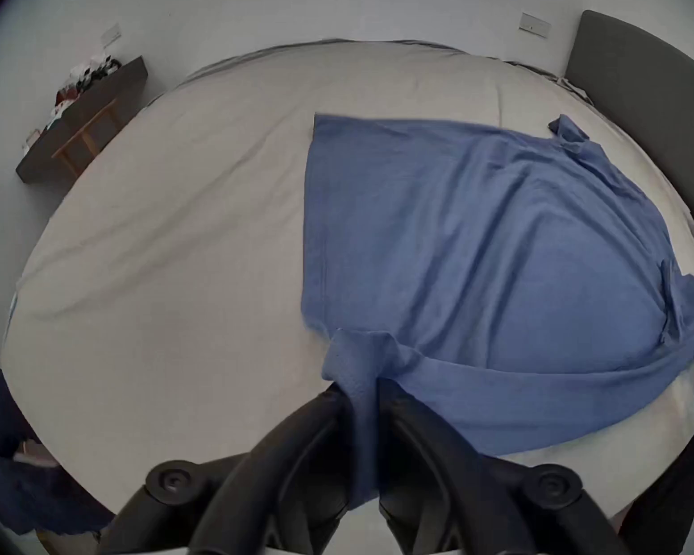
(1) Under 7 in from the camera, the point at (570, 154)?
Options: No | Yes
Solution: No
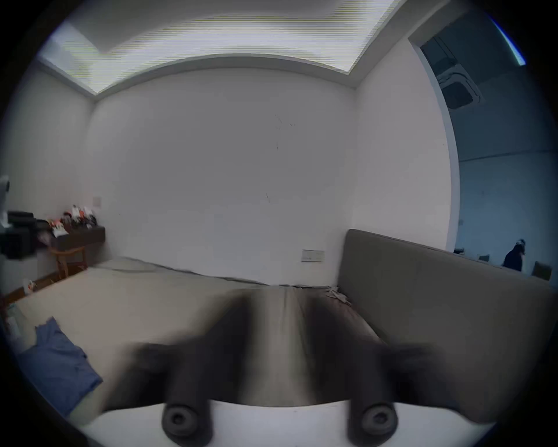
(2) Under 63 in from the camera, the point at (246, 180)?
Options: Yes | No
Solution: Yes
